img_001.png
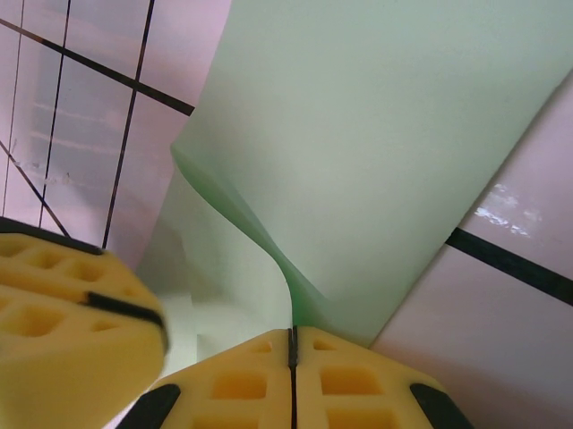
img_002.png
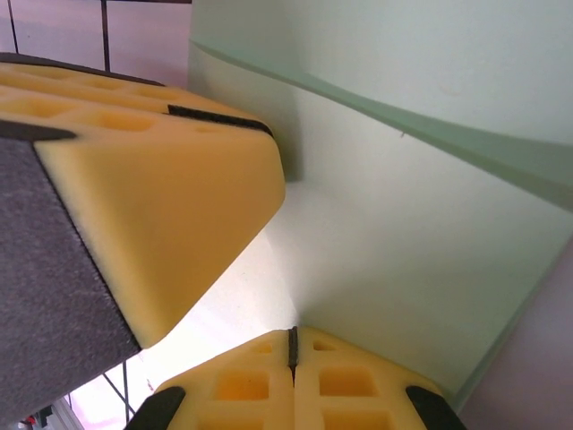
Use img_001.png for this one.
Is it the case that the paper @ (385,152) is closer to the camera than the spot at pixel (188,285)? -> yes
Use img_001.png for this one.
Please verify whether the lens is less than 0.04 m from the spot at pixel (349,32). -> no
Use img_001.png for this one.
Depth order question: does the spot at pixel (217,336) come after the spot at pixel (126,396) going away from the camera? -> yes
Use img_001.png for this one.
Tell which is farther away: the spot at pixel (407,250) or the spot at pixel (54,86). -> The spot at pixel (54,86), I'd say.
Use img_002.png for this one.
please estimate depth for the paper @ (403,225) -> Depth: 0.069 m.
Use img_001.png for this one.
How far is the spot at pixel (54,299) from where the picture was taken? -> About 0.089 m from the camera.
